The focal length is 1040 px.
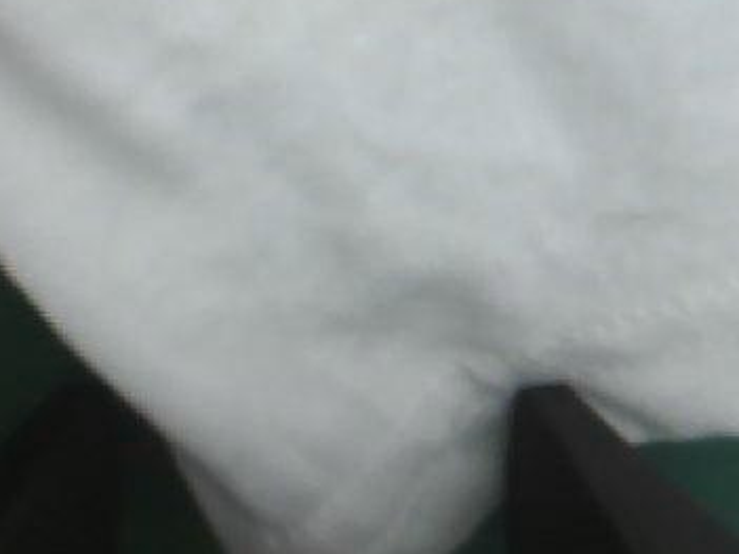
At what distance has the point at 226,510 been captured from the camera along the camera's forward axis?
119mm

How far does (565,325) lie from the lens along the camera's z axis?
0.110m

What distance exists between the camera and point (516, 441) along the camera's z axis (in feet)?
0.381

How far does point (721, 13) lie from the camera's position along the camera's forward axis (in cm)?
9.8

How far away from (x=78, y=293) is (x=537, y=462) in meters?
0.049

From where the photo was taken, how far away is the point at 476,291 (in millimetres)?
111

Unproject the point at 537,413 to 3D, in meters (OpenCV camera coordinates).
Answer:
(0.017, 0.014, 0.111)

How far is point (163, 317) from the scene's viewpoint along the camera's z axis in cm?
10.4

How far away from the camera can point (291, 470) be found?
0.372 ft

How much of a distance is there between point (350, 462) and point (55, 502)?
3.3 centimetres

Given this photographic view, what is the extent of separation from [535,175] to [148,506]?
59 millimetres

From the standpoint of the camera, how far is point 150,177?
0.101 m

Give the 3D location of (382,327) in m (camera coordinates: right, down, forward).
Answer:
(0.001, 0.005, 0.111)

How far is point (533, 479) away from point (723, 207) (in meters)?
0.034

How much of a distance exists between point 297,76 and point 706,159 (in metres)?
0.041

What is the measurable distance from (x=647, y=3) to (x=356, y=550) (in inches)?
2.59

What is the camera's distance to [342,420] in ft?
0.372

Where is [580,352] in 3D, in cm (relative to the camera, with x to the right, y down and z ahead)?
(2.2, 0.8, 11.2)
